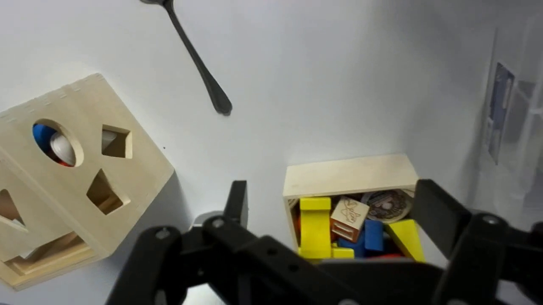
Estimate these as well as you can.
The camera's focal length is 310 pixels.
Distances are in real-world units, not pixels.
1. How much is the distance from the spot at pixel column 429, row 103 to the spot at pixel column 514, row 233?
226 mm
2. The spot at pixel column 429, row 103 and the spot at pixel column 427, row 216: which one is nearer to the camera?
the spot at pixel column 427, row 216
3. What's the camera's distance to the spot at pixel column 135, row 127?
357 mm
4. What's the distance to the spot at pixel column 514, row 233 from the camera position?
115 mm
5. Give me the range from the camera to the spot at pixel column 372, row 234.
326 mm
